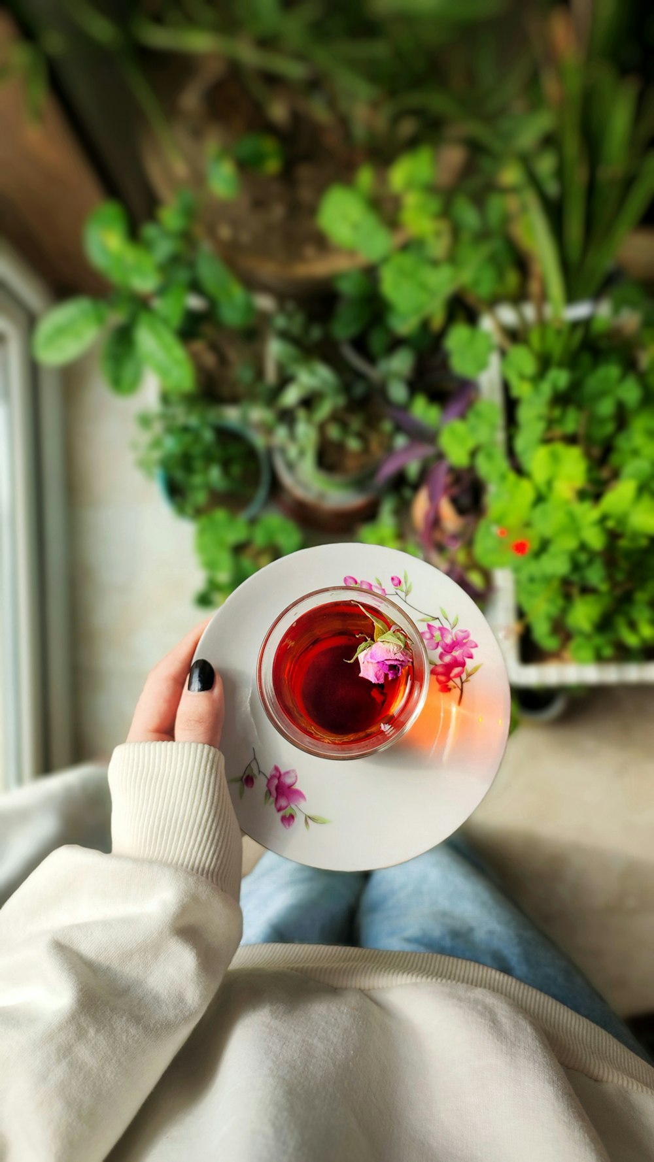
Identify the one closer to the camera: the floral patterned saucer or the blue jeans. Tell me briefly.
The floral patterned saucer is in front.

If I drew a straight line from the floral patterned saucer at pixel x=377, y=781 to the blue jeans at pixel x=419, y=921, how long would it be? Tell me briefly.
My estimate is 194 millimeters.

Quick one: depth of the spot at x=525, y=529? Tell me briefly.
Roughly 646 millimeters from the viewpoint.

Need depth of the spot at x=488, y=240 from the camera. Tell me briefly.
I'd estimate 777 millimeters.

